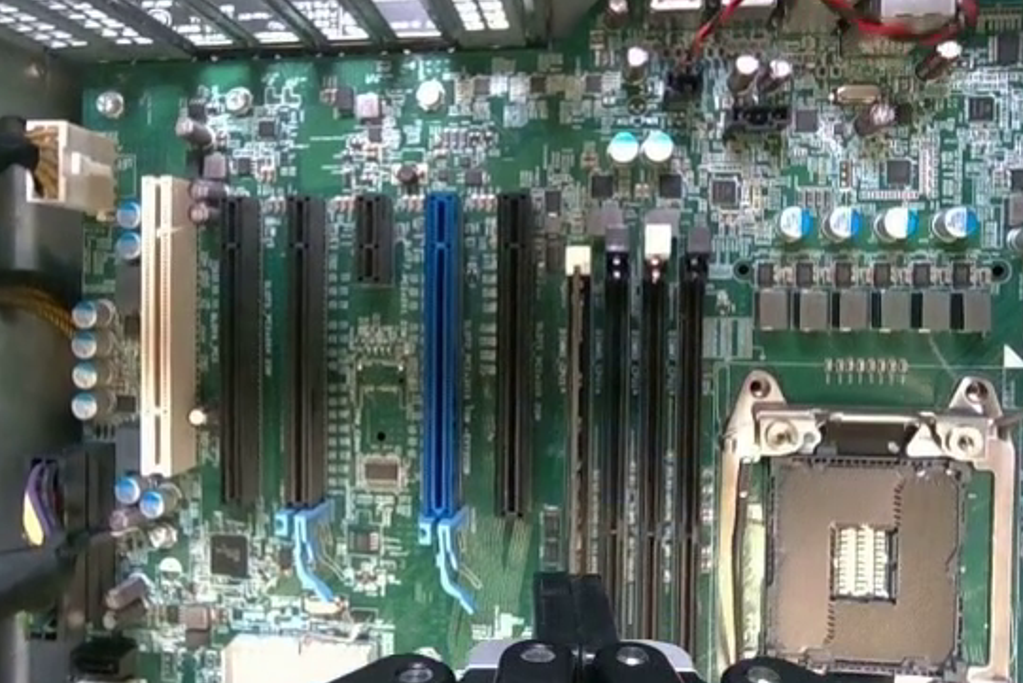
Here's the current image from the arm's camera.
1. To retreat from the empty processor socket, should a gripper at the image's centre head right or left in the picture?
left
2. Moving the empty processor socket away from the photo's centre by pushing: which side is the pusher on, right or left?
left
